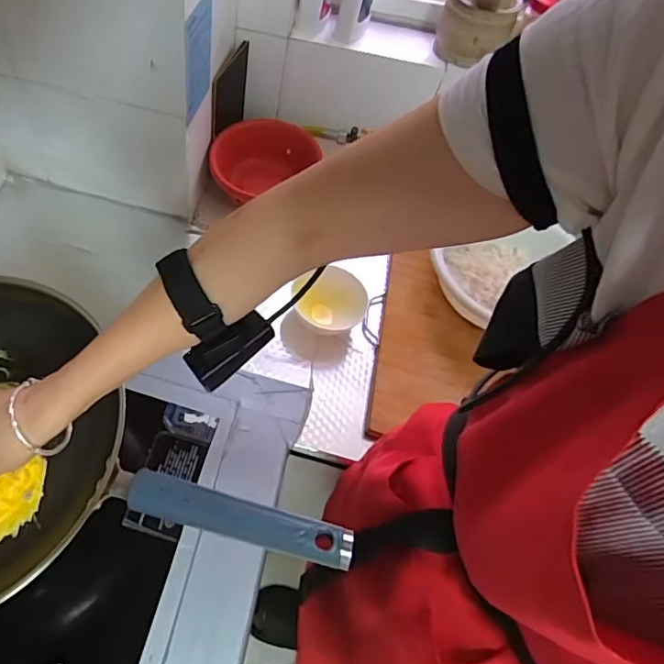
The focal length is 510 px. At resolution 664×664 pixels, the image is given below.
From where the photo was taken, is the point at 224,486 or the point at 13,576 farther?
the point at 224,486

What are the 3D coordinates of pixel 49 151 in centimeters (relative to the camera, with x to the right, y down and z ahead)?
(-44.7, -28.6, 71.1)

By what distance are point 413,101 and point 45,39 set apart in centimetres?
58.4

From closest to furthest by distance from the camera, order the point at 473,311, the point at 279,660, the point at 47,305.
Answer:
the point at 47,305, the point at 473,311, the point at 279,660

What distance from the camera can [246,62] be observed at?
806mm

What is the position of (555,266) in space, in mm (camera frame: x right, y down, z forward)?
(127, -43, 330)

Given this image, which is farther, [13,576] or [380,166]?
[13,576]

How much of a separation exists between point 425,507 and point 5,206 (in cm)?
77.0

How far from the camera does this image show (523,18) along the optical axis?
2.585 feet

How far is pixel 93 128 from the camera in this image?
66.7 cm

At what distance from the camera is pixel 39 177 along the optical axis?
0.770 metres

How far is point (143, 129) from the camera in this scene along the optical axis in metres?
0.663

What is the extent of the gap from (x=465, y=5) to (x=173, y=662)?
0.883m

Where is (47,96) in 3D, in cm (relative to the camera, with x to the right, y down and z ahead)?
(-39.9, -33.2, 62.1)

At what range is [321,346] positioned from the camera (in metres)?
0.751

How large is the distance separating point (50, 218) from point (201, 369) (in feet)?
1.977

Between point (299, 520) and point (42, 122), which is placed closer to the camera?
point (299, 520)

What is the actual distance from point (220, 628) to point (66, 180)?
2.195 feet

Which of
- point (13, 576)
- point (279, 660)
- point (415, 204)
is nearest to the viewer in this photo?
point (415, 204)

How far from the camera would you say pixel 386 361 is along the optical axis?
0.748m

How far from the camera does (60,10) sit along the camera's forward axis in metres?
0.519

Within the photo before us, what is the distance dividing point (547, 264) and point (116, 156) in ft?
2.073

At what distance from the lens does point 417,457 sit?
0.462 m
